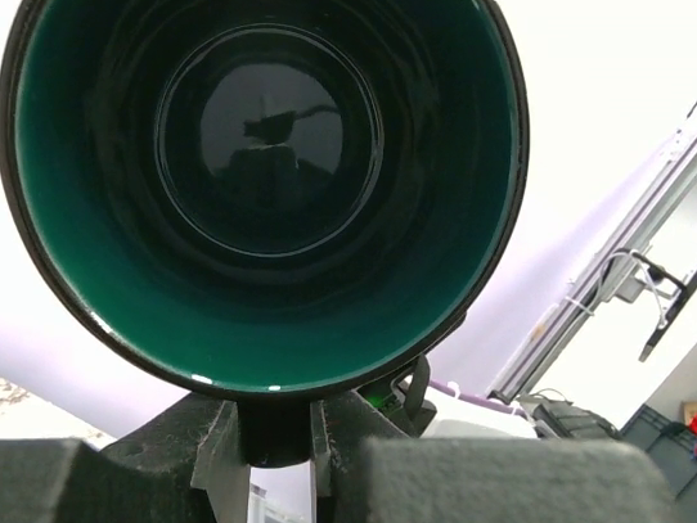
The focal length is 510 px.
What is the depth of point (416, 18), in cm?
10.3
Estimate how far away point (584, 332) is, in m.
0.800
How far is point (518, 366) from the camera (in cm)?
74.3
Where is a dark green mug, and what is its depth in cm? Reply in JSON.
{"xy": [265, 174], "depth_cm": 14.2}
